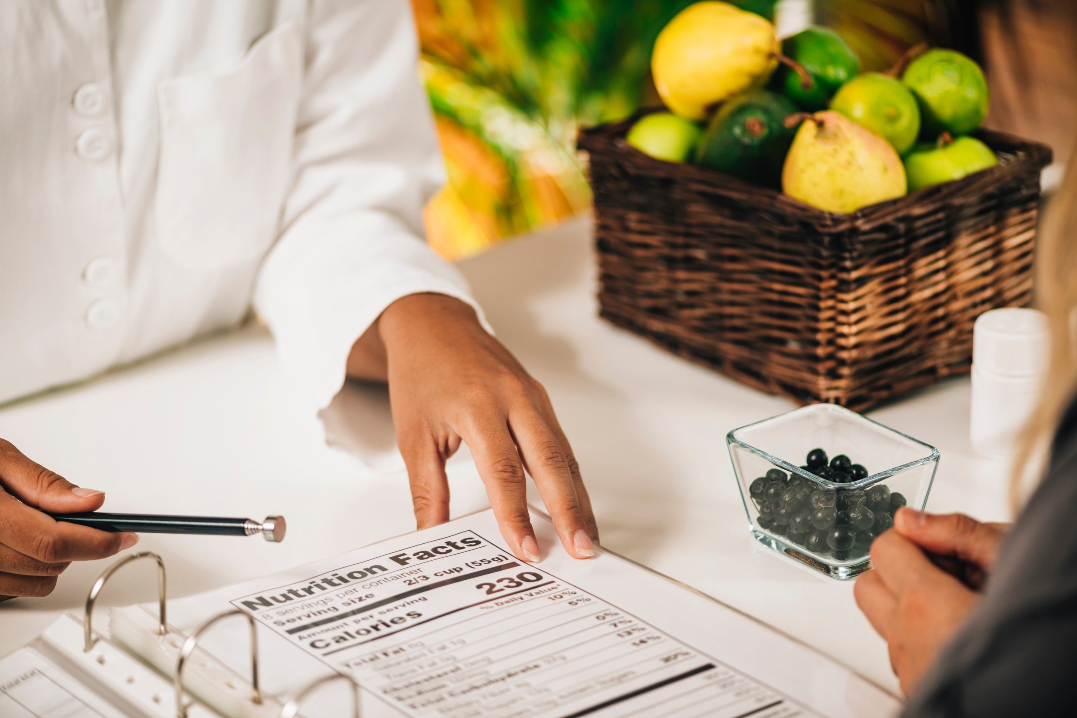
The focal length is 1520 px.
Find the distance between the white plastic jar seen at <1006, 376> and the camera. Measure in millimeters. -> 941
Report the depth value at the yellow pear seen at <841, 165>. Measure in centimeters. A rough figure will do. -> 98
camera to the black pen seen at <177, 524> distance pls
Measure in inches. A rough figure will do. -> 31
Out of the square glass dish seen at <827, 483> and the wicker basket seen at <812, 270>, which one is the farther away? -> wicker basket
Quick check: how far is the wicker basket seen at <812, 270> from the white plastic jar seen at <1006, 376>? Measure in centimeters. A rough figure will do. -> 14
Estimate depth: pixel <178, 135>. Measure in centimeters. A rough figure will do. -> 104
